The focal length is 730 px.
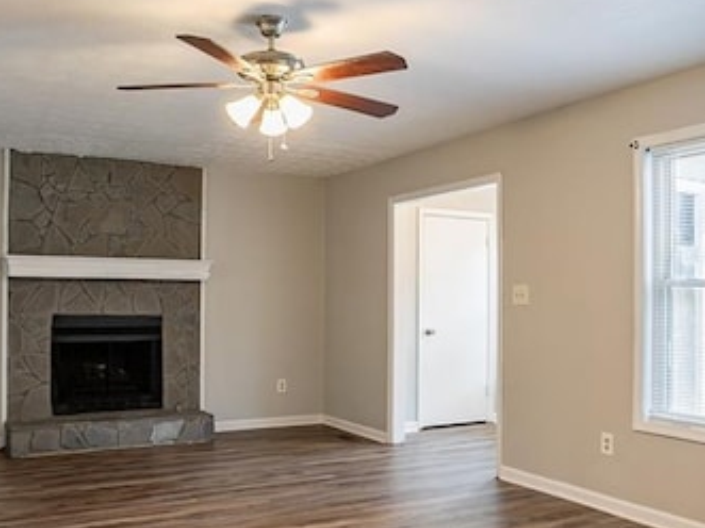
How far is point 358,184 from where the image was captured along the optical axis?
687 centimetres

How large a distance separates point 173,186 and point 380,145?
1.98m

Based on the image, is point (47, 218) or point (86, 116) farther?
point (47, 218)

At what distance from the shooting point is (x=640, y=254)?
420 cm

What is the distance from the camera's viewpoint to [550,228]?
4796 millimetres

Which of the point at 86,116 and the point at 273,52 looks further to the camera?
the point at 86,116

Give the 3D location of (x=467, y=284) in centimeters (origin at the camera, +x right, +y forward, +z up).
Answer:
(113, 734, -21)

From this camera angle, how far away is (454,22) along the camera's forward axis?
334cm

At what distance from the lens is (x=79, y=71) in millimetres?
3943

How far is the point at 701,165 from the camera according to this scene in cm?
403

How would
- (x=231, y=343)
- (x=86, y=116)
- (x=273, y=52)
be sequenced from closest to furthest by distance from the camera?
(x=273, y=52) → (x=86, y=116) → (x=231, y=343)

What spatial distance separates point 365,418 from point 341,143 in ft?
8.24

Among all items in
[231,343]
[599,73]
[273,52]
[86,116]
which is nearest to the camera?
[273,52]

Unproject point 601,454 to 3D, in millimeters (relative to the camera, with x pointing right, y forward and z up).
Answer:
(1477, 4378, -1140)

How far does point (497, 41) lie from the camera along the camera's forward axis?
3587 millimetres

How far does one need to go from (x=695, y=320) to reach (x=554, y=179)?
1.25 metres

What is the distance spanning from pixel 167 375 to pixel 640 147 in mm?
4301

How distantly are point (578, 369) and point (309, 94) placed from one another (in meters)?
2.40

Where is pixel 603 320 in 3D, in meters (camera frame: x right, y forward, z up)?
(1.48, 4.41, -0.34)

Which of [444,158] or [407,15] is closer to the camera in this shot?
[407,15]

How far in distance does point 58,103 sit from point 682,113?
3.60 m

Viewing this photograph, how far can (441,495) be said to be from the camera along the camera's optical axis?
15.1 ft

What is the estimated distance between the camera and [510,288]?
5096 millimetres
